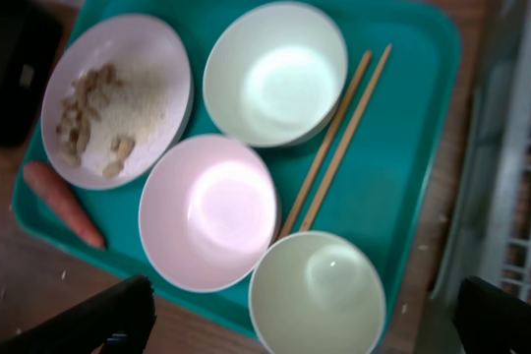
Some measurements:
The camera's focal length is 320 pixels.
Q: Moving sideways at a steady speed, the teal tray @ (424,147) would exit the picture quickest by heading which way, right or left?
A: right
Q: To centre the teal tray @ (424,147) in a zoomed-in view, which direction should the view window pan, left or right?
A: right
